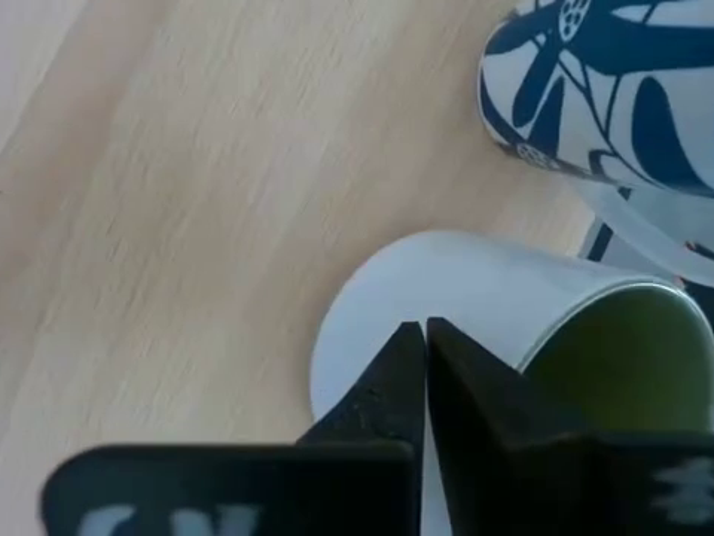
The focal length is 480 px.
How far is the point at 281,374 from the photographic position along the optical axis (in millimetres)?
174

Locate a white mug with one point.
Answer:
(487, 322)

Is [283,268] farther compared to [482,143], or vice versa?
[482,143]

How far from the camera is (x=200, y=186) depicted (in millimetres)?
151

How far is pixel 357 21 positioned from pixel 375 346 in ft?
0.356

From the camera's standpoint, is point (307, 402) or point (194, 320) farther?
point (307, 402)

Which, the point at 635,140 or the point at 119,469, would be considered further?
the point at 635,140

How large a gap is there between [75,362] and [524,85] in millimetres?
171

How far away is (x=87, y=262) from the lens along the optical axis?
0.463 ft

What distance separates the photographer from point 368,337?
15.3 centimetres

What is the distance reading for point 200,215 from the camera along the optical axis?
0.152 meters

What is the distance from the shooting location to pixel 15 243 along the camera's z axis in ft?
0.438

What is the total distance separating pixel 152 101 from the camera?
141mm

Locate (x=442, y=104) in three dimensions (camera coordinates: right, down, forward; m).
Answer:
(0.033, -0.062, 0.183)

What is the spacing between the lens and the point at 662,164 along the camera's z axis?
134 millimetres

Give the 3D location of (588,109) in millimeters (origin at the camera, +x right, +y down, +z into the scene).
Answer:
(71, -48, 145)

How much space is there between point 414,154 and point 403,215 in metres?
0.023

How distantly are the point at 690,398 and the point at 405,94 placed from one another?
0.442 ft
